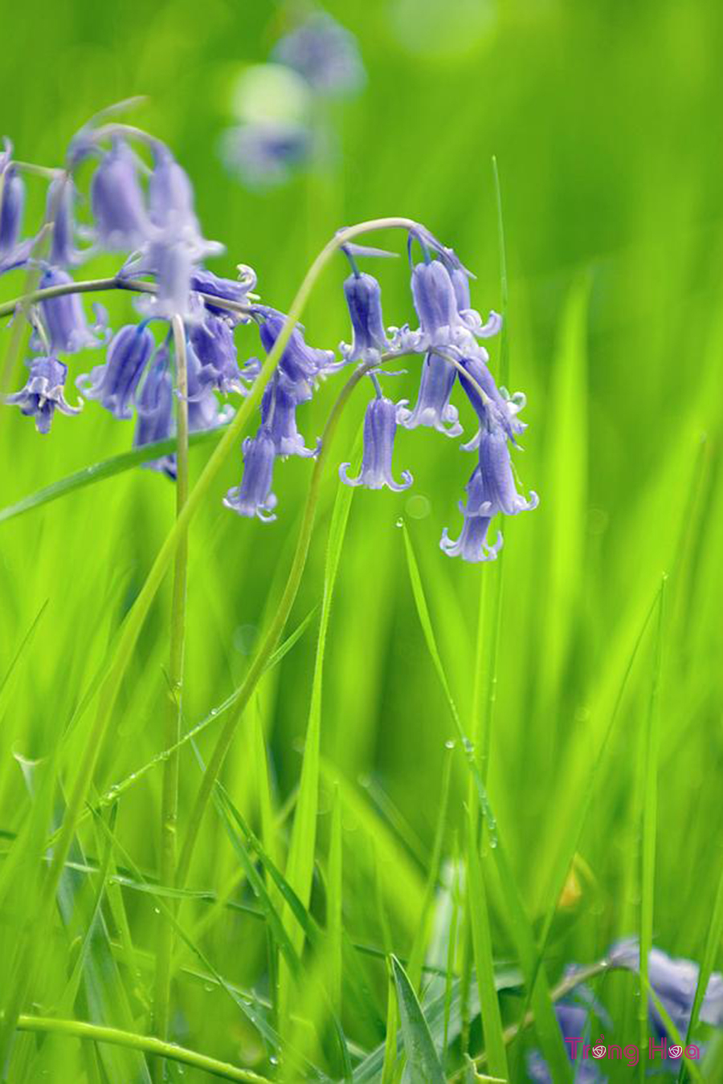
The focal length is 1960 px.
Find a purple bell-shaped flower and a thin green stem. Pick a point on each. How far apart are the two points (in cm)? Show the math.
Purple bell-shaped flower: pixel (377, 449), depth ≈ 38.3 cm
Thin green stem: pixel (170, 548), depth ≈ 34.1 cm
Gap across the image ≈ 4.1 cm
Depth gap = 38.3 − 34.1 = 4.2 cm
Distance = √(gap across the image² + depth gap²) = √(4.1² + 4.2²) = 5.9 cm
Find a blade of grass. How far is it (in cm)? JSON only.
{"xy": [313, 743], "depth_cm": 40.3}
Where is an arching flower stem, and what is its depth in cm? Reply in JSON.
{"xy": [174, 700], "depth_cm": 37.5}
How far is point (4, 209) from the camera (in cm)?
37.0
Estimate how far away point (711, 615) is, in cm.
54.6
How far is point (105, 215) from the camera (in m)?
0.35
